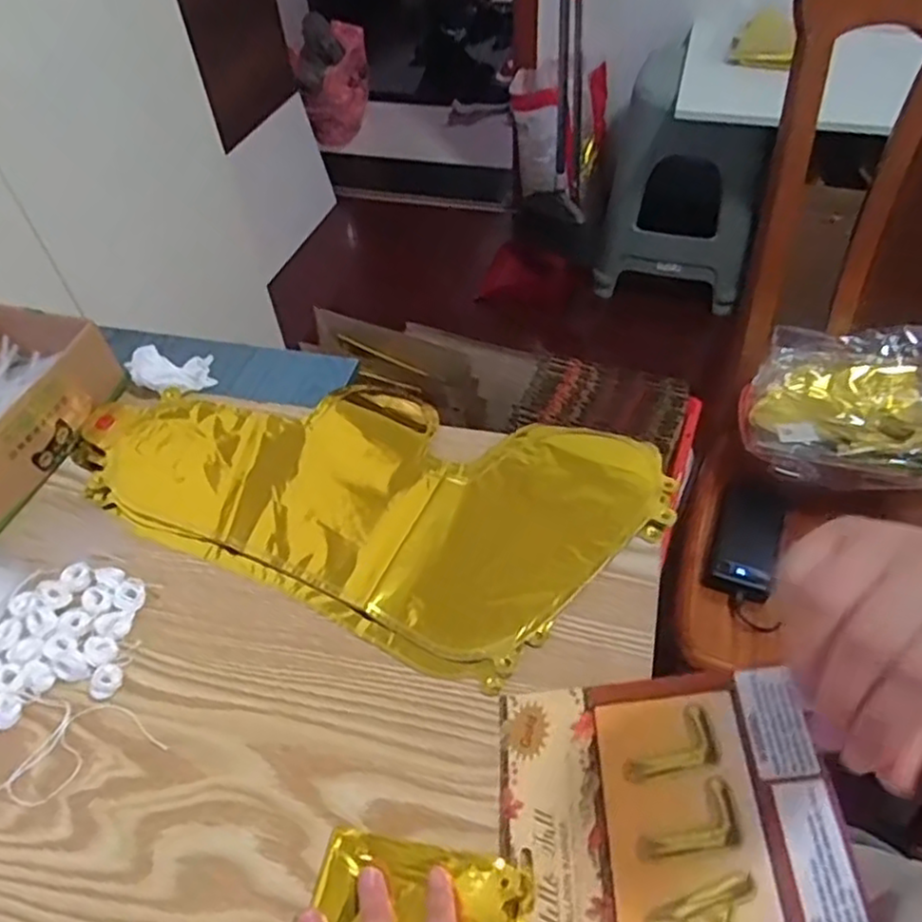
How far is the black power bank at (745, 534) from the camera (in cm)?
83.3
